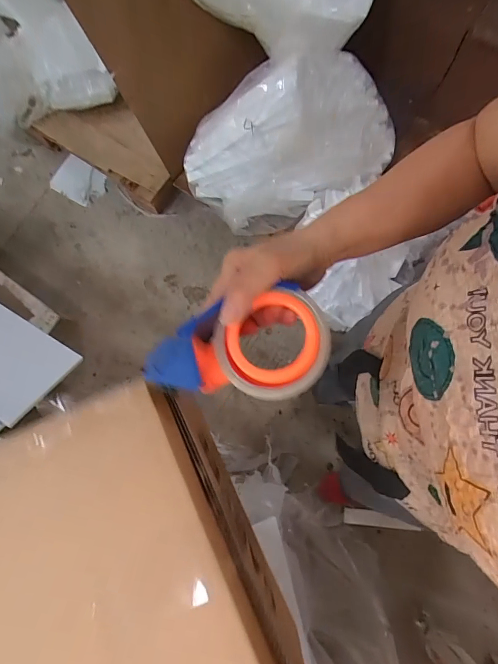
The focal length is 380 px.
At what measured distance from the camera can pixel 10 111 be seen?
1.38m

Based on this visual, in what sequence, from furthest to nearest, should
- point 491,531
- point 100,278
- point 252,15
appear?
point 100,278
point 252,15
point 491,531

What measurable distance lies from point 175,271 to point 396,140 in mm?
872

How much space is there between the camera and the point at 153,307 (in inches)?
52.79

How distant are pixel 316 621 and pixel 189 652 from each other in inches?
45.42

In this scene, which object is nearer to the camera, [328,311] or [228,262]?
[228,262]

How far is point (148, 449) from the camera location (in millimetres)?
291

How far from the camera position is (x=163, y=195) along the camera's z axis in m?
1.34

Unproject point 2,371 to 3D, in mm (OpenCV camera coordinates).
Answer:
(-719, 116, 1099)

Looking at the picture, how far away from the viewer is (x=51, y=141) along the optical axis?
1452 millimetres

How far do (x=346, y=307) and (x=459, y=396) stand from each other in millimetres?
935

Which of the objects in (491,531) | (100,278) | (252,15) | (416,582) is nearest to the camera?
(491,531)

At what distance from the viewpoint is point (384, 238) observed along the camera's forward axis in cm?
34.1

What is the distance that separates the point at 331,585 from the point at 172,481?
117.8 cm

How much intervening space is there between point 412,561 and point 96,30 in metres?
1.74

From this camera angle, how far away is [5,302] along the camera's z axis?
122.9 centimetres

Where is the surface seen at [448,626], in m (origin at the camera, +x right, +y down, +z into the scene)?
(0.592, 0.873, 1.116)

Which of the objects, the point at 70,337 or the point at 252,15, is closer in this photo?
the point at 252,15

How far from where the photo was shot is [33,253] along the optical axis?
1376 millimetres

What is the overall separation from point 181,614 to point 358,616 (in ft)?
3.83

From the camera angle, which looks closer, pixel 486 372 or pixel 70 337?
pixel 486 372

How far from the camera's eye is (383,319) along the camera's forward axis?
1.564ft

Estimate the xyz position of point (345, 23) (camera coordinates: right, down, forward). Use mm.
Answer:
(263, -840, 1023)
